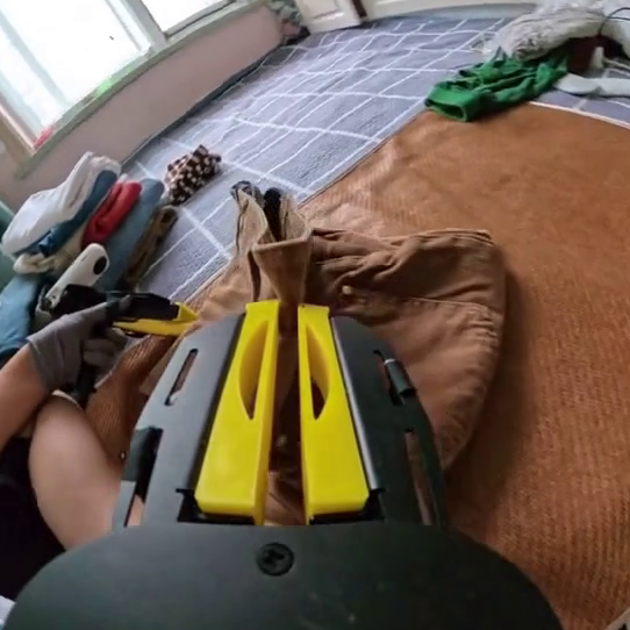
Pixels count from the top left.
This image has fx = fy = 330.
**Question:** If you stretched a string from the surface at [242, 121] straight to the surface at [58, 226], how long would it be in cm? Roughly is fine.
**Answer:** Looks like 87 centimetres.

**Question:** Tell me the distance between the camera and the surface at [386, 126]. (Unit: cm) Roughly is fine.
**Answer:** The depth is 66 centimetres.

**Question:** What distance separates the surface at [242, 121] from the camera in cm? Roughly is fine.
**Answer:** Around 112 centimetres.

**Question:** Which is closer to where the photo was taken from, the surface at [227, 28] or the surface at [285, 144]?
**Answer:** That's the surface at [285, 144].

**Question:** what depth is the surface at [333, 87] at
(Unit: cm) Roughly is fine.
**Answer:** Around 96 centimetres.

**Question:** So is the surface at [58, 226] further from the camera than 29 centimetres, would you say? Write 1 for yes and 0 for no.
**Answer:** 1

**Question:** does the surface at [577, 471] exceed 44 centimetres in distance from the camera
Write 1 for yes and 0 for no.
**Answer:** 0

